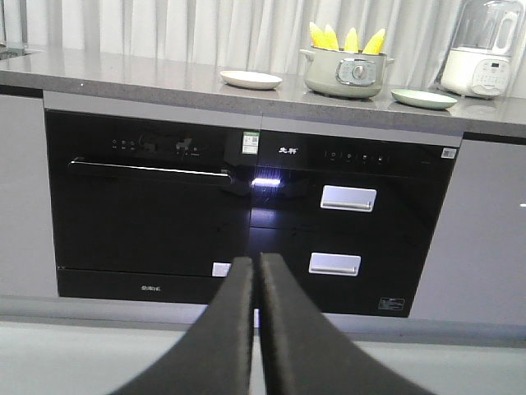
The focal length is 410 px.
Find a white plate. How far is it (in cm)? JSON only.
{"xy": [267, 81], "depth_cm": 121.6}
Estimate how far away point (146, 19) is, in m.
1.62
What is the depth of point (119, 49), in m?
1.66
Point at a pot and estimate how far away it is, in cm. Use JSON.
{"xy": [337, 73], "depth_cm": 119.9}
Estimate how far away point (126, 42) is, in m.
1.68
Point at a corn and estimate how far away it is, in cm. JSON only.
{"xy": [375, 44], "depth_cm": 129.5}
